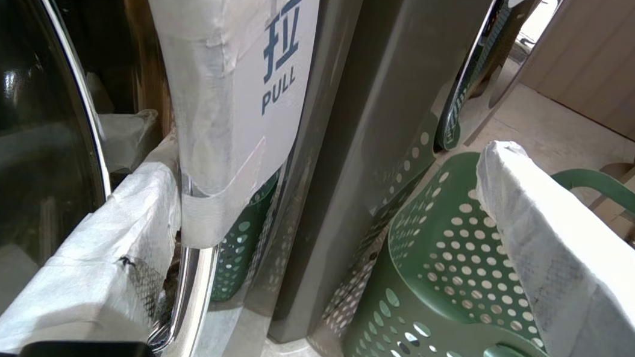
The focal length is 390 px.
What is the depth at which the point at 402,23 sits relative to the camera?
0.217 meters

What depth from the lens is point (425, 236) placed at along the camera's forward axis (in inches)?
24.18

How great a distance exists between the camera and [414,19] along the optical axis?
220 millimetres

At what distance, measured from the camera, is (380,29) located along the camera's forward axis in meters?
0.218

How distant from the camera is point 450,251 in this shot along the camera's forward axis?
602 mm

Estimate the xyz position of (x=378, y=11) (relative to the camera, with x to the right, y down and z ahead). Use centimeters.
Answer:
(3.2, -8.9, 21.0)

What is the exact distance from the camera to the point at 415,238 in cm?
62.4

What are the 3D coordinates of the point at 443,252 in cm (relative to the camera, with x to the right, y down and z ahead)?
(19.2, 11.3, 61.0)

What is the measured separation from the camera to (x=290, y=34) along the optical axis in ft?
0.448

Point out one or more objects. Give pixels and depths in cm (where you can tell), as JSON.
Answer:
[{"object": "laundry basket", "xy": [447, 256], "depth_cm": 60.9}, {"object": "taped PULL handle", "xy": [242, 75]}]

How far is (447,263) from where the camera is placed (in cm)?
61.5
